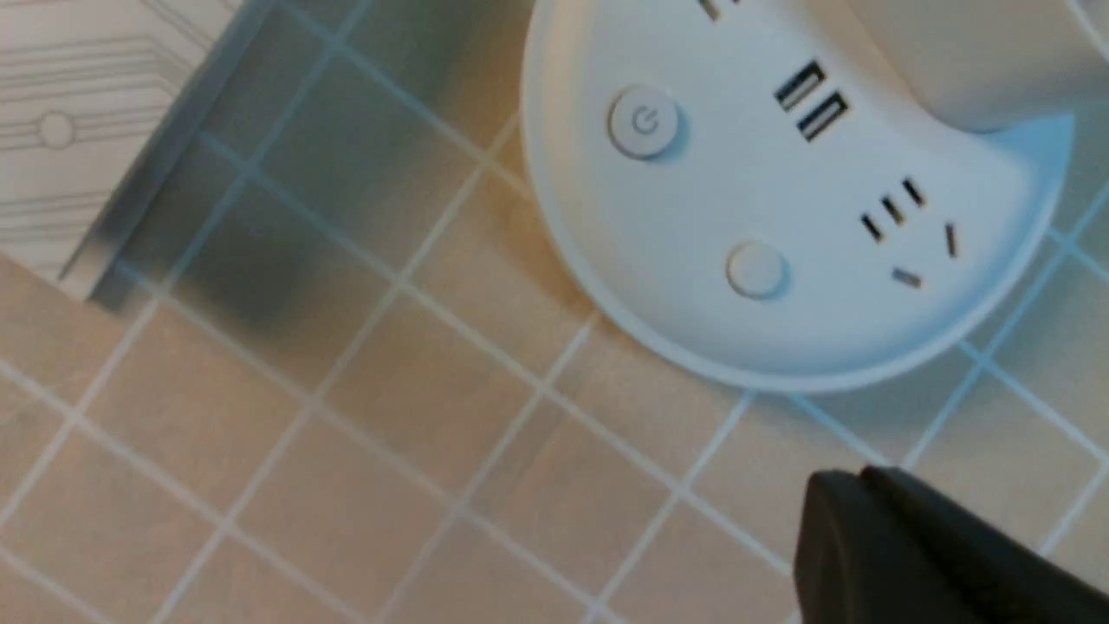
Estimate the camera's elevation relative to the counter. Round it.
21 cm
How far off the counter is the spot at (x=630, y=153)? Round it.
3 cm
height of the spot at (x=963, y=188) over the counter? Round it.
3 cm
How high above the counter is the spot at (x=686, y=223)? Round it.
3 cm
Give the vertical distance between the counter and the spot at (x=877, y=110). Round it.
3 cm
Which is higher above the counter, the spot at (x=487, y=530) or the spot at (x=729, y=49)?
the spot at (x=729, y=49)
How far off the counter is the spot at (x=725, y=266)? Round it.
3 cm
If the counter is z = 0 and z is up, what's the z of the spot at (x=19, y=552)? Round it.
0 cm
